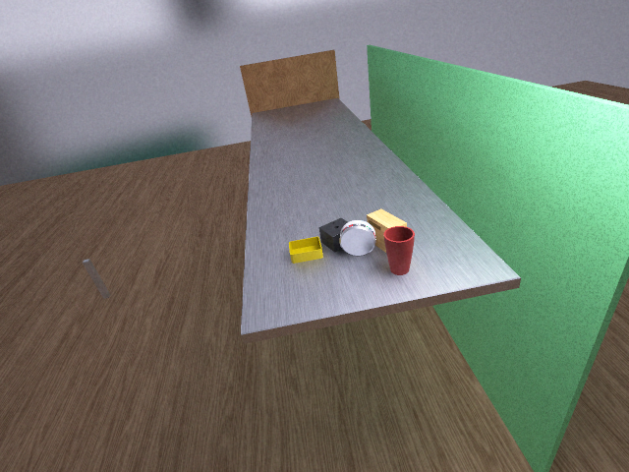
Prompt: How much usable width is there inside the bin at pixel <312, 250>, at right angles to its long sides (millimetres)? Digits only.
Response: 57

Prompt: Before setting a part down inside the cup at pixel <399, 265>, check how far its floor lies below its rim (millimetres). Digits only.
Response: 92

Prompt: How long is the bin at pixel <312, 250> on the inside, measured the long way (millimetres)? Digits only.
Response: 75

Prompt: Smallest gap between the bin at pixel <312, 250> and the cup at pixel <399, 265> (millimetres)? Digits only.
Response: 164

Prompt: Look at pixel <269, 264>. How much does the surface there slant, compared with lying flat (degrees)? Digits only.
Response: 0

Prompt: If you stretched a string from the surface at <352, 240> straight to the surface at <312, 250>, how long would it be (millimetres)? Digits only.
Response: 122

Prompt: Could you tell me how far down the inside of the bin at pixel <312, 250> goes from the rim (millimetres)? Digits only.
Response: 24

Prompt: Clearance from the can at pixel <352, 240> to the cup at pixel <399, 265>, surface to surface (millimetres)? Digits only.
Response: 49

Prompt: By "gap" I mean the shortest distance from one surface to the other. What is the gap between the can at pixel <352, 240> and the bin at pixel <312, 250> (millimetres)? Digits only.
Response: 47

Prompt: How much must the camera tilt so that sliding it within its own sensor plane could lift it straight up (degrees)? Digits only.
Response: 32

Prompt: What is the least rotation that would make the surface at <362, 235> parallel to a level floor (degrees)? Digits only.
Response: 90

